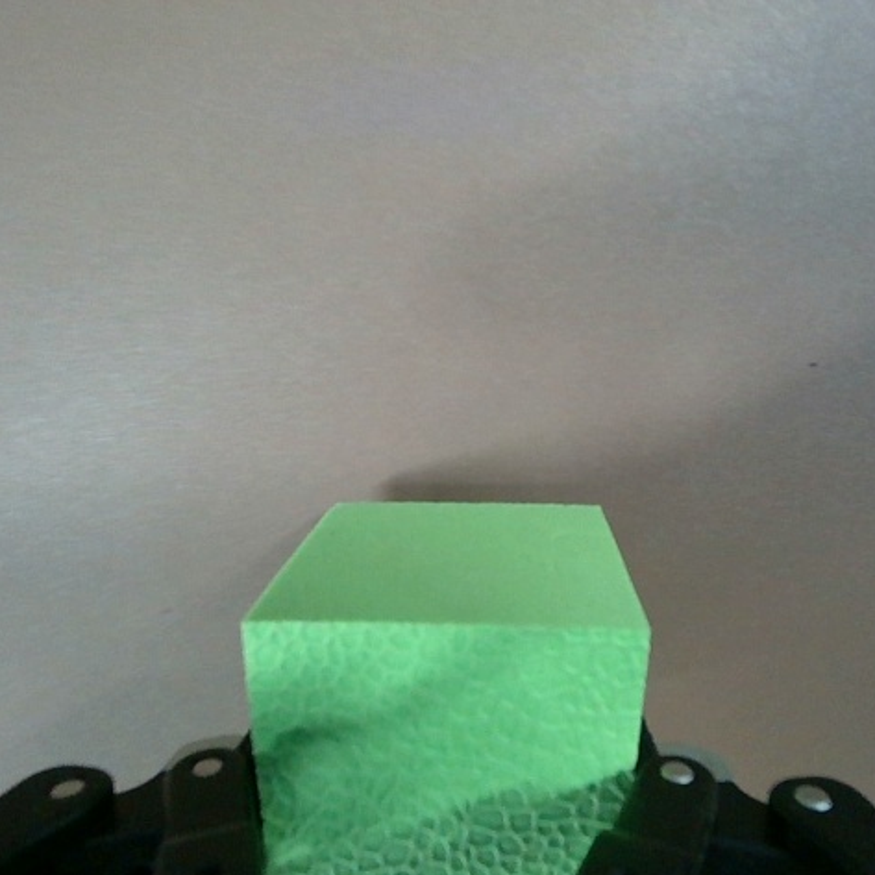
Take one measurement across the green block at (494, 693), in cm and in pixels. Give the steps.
Actual span: about 6.0 cm
Edges: (248, 693), (642, 693)
Span in the image = 642 - 248 = 394 px
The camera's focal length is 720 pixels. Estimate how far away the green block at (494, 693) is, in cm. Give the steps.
Depth = focal length * actual span / span in the image = 720 * 6.0 / 394 = 11.0 cm
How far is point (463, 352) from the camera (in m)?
0.171
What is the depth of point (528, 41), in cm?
15.7
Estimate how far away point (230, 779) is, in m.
0.110
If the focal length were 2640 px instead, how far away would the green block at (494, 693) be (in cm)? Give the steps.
Depth = focal length * actual span / span in the image = 2640 * 6.0 / 394 = 40.2 cm
